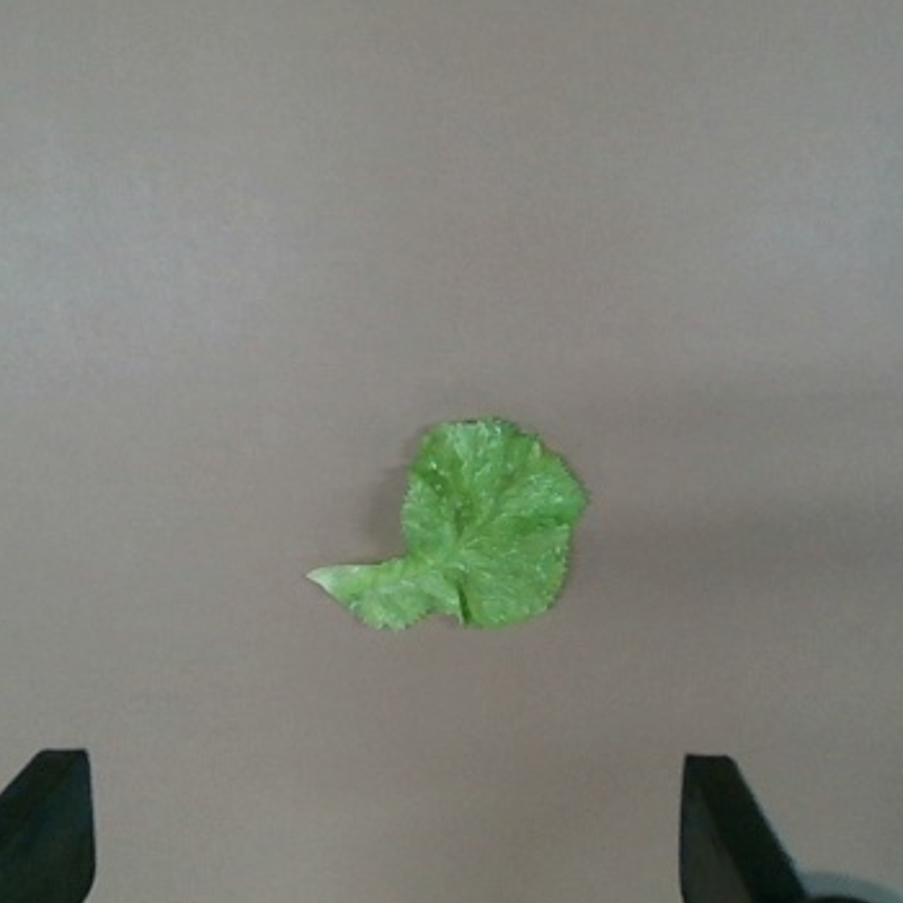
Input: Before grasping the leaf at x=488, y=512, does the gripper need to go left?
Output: no
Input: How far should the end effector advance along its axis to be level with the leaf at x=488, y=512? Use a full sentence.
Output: To be level with the leaf at x=488, y=512, the gripper must still advance 44.3 centimetres.
